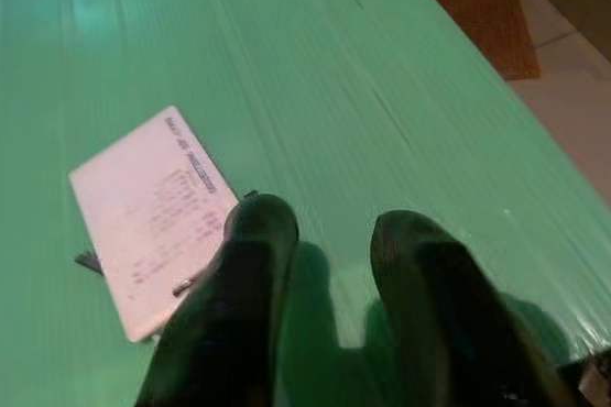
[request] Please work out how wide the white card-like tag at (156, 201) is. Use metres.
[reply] 0.053 metres
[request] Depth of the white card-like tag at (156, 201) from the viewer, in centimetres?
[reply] 16.3 centimetres
